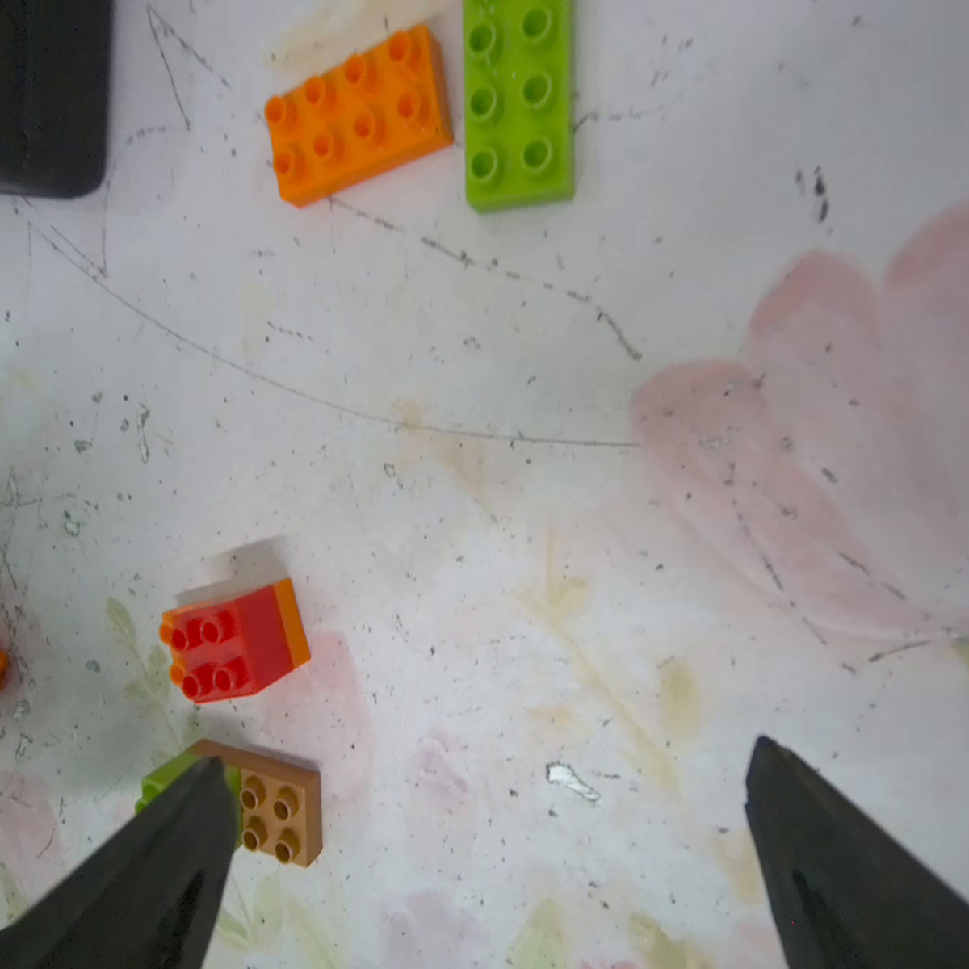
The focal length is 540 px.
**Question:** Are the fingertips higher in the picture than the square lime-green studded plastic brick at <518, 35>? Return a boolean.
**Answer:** false

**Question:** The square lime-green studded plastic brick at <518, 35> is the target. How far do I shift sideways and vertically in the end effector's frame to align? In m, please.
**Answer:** 0.007 m to the right and 0.123 m up

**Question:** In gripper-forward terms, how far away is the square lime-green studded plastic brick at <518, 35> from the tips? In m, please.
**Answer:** 0.126 m

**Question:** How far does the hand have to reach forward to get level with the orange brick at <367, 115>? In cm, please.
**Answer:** 13.8 cm

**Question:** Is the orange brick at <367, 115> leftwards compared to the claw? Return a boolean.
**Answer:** true

